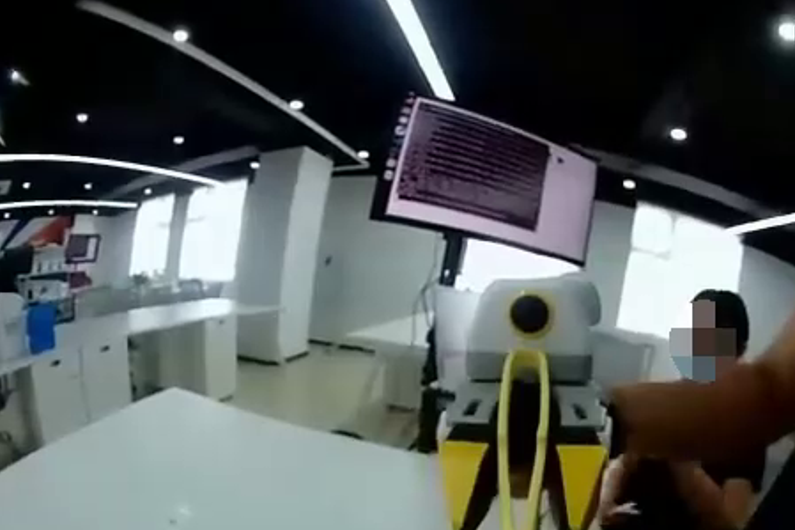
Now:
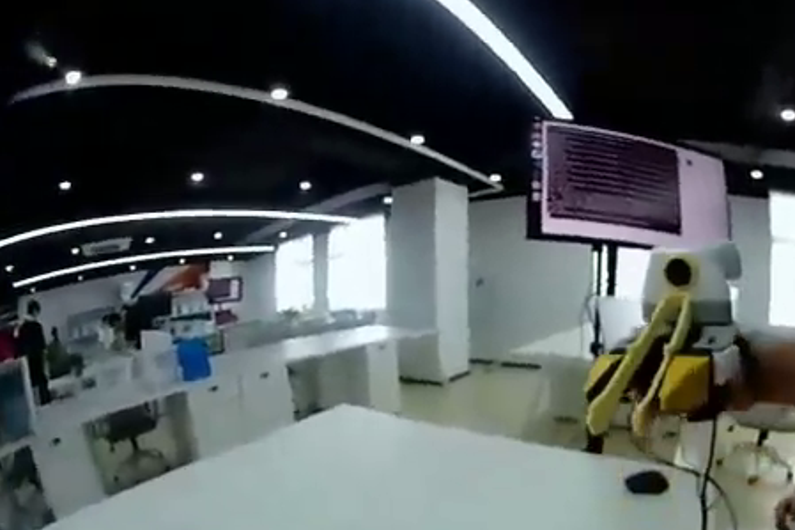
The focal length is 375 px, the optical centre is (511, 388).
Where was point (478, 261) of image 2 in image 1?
[330, 239]
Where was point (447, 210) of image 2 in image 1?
[308, 182]
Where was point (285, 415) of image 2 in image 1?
[123, 395]
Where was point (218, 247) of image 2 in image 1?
[86, 199]
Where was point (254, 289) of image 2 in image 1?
[110, 250]
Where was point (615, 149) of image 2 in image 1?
[485, 136]
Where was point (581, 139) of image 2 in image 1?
[452, 121]
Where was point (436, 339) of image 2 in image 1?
[277, 317]
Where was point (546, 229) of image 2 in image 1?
[392, 210]
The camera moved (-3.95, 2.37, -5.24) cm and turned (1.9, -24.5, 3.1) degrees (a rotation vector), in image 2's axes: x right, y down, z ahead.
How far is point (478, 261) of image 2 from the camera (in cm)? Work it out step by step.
Match in image 1: (330, 239)
Lens distortion: too large to triangulate
Depth by eye ≈ 507.9 cm
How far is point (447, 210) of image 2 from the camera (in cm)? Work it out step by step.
Match in image 1: (308, 182)
Lens distortion: too large to triangulate
Depth by eye ≈ 421.2 cm
